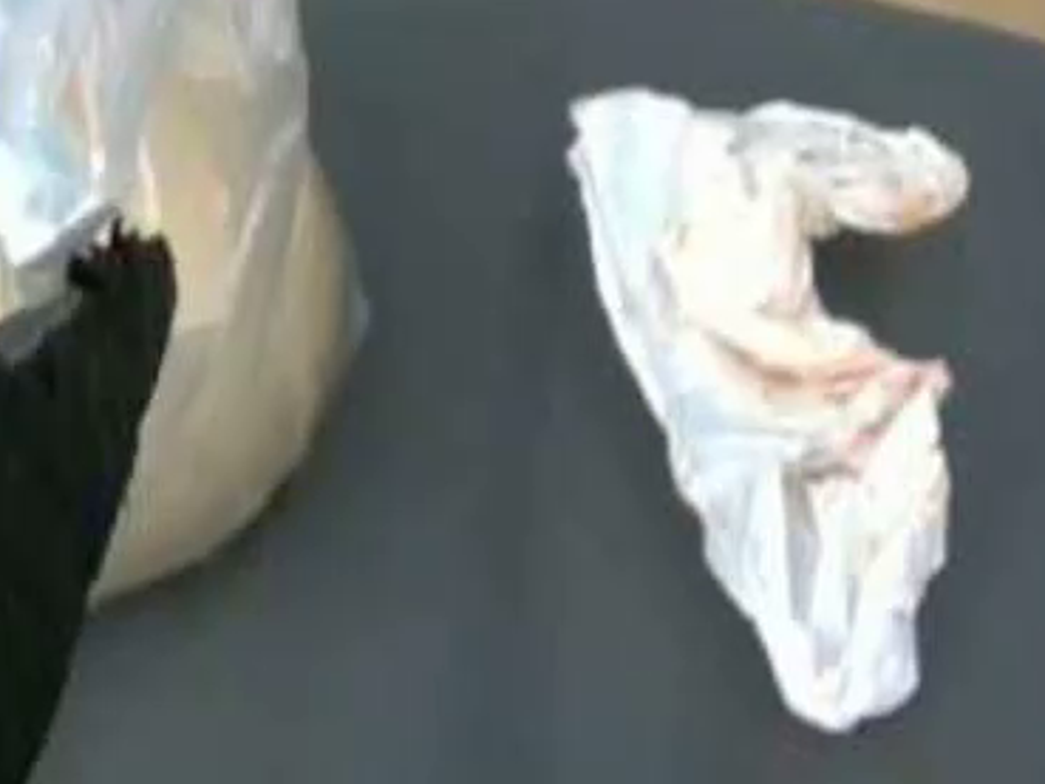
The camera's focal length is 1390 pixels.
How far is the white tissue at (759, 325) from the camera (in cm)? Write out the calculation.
Actual span: about 8.2 cm
Opposite edges: (744, 610), (772, 107)
Apparent span = sqrt((772 - 744)^2 + (610 - 107)^2) = 504 px
Depth = focal length * actual span / apparent span = 1390 * 8.2 / 504 = 22.6 cm
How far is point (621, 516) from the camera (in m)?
0.228
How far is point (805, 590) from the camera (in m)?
0.216
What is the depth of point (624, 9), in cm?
29.4
